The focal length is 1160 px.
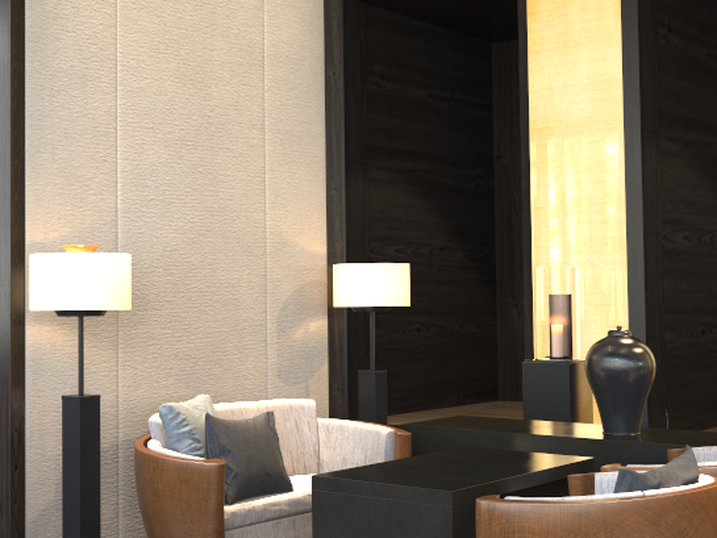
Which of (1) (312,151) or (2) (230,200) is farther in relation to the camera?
(1) (312,151)

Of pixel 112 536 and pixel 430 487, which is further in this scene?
pixel 112 536

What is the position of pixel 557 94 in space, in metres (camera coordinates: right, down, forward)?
(1.65, -1.47, 9.95)

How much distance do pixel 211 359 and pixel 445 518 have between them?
1771mm

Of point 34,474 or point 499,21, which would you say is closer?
point 34,474

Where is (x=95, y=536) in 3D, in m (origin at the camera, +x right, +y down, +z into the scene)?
(-0.97, 0.98, 4.23)

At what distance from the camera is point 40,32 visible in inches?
177

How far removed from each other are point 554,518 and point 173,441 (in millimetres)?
1770

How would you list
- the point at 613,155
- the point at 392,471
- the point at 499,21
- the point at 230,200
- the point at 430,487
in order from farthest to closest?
the point at 499,21 → the point at 613,155 → the point at 230,200 → the point at 392,471 → the point at 430,487

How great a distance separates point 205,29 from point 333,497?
7.64 ft

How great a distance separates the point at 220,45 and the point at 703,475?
2917mm

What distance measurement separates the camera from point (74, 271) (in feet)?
13.4

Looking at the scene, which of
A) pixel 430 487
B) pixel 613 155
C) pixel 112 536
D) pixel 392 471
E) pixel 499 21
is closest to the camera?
pixel 430 487

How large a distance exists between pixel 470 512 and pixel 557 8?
6.09 m

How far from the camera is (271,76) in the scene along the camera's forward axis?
566 centimetres

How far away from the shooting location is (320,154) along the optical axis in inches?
234

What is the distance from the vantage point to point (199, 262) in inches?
205

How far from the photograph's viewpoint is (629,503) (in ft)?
10.8

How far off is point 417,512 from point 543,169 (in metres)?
6.49

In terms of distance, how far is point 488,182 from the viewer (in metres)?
13.5

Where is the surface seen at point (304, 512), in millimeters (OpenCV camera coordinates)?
(-225, 1006, 4832)

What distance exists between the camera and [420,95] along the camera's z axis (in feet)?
40.7

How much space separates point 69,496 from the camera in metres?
4.21
